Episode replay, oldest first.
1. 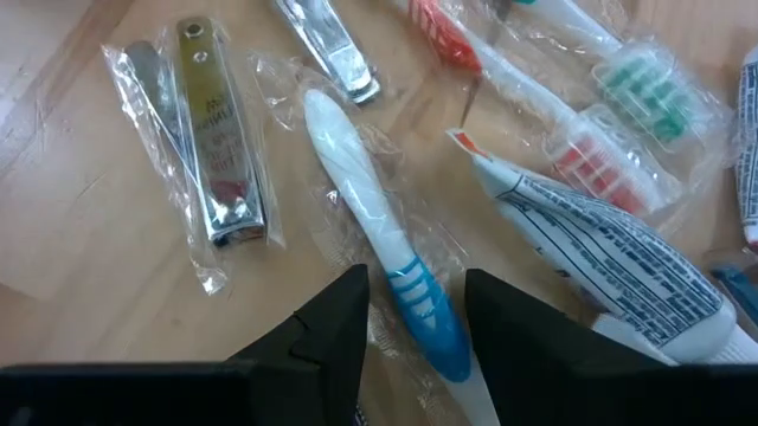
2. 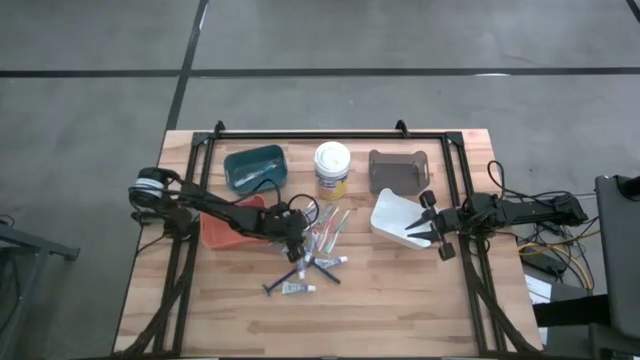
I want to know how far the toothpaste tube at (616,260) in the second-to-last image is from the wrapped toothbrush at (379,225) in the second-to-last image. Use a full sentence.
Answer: The toothpaste tube at (616,260) in the second-to-last image and the wrapped toothbrush at (379,225) in the second-to-last image are 6.2cm apart.
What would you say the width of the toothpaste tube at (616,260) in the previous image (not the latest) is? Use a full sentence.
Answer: For the toothpaste tube at (616,260) in the previous image (not the latest), the width is 2.1cm.
